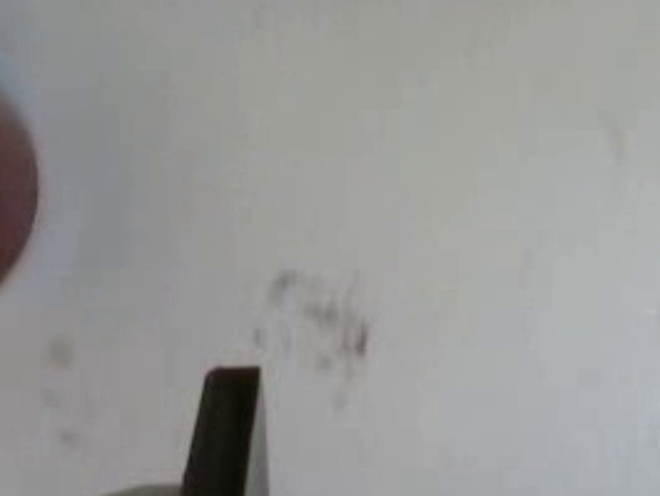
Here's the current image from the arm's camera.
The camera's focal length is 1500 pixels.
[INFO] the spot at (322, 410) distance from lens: 0.446 m.
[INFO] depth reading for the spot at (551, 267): 0.447 m.
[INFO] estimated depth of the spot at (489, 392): 0.442 m.
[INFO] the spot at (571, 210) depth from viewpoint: 0.449 m.
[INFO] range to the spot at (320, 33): 0.467 m.
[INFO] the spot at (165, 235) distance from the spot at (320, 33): 0.079 m.
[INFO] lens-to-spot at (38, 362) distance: 0.457 m.
